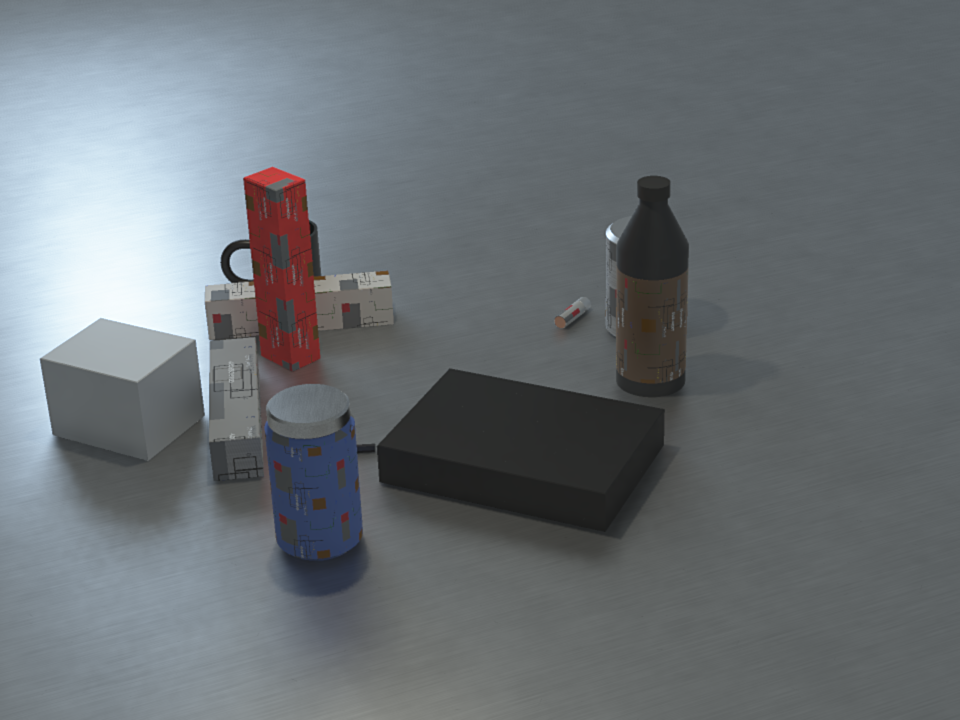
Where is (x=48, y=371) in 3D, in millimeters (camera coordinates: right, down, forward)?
(-389, 10, 1596)

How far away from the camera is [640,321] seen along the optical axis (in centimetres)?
162.5

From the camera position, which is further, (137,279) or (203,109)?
(203,109)

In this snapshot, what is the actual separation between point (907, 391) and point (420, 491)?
1.560 ft

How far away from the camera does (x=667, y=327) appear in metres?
1.628

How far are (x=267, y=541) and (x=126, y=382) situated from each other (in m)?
0.206

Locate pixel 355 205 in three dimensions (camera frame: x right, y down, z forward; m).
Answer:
(-0.146, -0.181, 2.079)

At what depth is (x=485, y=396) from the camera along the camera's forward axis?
5.231 feet

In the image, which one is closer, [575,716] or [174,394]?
[575,716]

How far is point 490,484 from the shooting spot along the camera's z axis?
4.899 feet

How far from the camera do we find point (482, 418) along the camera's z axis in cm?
156.0

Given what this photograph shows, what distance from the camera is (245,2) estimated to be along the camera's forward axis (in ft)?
9.182

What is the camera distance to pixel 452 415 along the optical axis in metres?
1.566

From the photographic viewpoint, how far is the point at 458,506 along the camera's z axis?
1.507 metres

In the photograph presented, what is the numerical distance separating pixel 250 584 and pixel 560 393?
346mm

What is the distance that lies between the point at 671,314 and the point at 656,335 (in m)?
0.024

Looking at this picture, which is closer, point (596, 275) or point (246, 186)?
point (246, 186)
